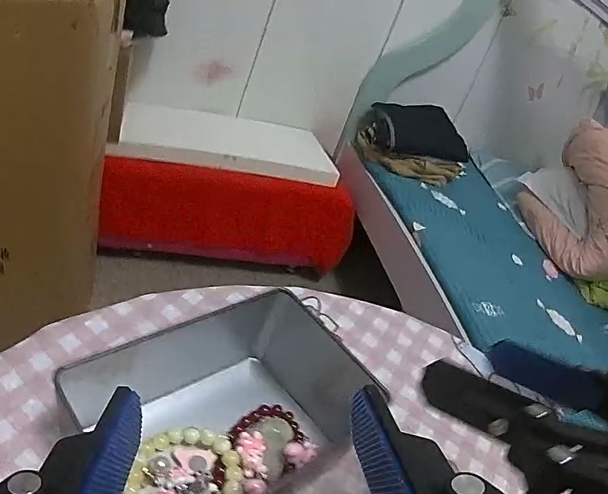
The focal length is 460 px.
camera to pixel (x=456, y=351) distance pls
In meters, please. Digits only.

0.388

camera to pixel (x=336, y=271) distance pls
In meters, please. Digits only.

1.632

camera to pixel (x=170, y=228) distance pls
In meters, please. Digits only.

1.281

camera to pixel (x=229, y=320) distance pls
In meters, please. Digits only.

0.252

camera to pixel (x=224, y=26) distance pls
In meters, please. Digits only.

1.304

